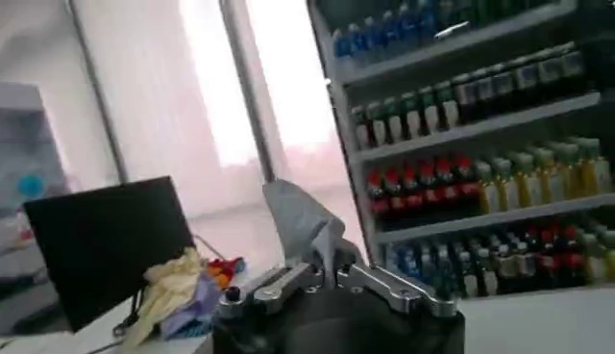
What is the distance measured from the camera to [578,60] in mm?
1151

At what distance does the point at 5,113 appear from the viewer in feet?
7.754

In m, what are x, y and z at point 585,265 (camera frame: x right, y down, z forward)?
(1.034, 0.316, 1.174)

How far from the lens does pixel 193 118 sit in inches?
89.42

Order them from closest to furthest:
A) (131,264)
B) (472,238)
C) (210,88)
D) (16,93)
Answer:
1. (131,264)
2. (472,238)
3. (210,88)
4. (16,93)

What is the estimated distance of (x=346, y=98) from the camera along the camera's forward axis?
159.0cm

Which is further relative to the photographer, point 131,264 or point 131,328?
point 131,264

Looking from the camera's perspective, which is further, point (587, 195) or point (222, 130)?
point (222, 130)

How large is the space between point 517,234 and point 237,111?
1751 mm

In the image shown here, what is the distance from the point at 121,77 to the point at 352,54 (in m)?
1.928

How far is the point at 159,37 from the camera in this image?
225.6 centimetres

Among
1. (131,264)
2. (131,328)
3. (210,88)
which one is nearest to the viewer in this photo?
(131,328)

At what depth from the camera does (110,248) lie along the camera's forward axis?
0.871 m

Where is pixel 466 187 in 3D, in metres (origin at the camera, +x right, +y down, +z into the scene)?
(0.635, 0.024, 1.268)

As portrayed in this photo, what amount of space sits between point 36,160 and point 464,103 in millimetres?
3010

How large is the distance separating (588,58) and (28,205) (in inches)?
69.84

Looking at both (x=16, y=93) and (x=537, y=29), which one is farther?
(x=16, y=93)

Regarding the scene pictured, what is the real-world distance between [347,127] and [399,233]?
19.61 inches

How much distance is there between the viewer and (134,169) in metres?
2.478

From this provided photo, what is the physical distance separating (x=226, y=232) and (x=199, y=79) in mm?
1105

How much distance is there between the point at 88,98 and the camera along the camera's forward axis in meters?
2.472

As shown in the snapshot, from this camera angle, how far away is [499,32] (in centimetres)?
121.4

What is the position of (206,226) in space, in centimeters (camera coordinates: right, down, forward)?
(-76.6, 34.0, 237.4)
